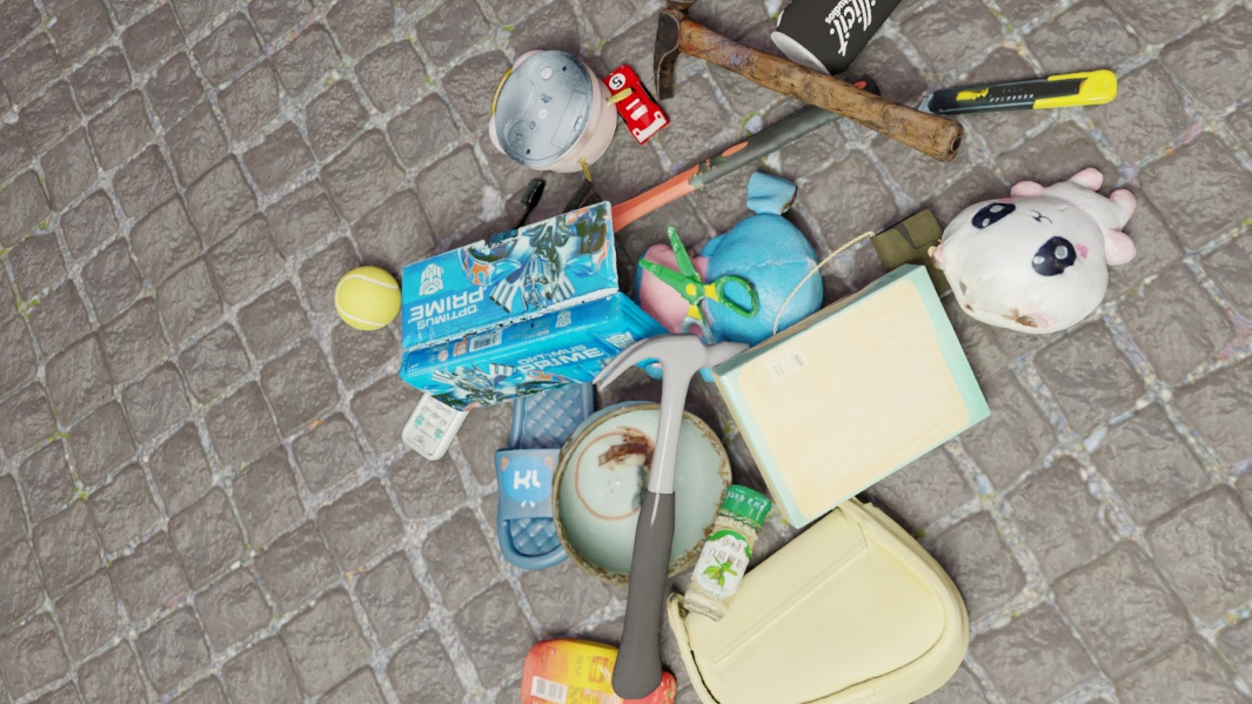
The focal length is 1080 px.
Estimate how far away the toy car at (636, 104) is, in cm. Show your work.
Opposite edges: (609, 73), (655, 134)
True span across the view ≈ 7.6 cm
Apparent span = √((655 - 609)² + (134 - 73)²) = 76 px
Depth = focal length · true span / apparent span = 1080 · 7.6 / 76 = 108.0 cm
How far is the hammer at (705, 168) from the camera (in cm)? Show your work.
Opposite edges: (564, 210), (879, 89)
True span across the view ≈ 31.6 cm
Apparent span = √((879 - 564)² + (210 - 89)²) = 337 px
Depth = focal length · true span / apparent span = 1080 · 31.6 / 337 = 101.3 cm
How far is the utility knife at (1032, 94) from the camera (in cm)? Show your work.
Opposite edges: (922, 108), (1117, 84)
True span across the view ≈ 17.6 cm
Apparent span = √((1117 - 922)² + (108 - 84)²) = 196 px
Depth = focal length · true span / apparent span = 1080 · 17.6 / 196 = 97.0 cm
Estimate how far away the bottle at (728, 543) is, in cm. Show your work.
Opposite edges: (752, 489), (702, 614)
True span across the view ≈ 11.3 cm
Apparent span = √((752 - 702)² + (614 - 489)²) = 135 px
Depth = focal length · true span / apparent span = 1080 · 11.3 / 135 = 90.4 cm
